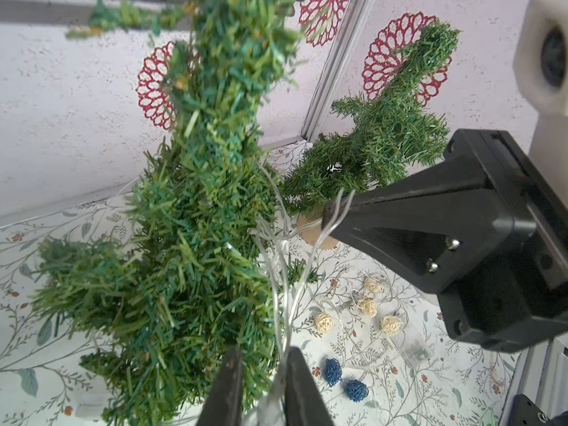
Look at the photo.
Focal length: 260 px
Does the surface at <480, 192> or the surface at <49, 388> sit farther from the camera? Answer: surface at <49, 388>
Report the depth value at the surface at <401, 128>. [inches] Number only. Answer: 15.2
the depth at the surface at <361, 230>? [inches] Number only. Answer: 5.6
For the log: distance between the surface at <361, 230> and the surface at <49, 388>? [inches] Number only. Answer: 16.3
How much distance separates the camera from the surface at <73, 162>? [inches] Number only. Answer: 18.0
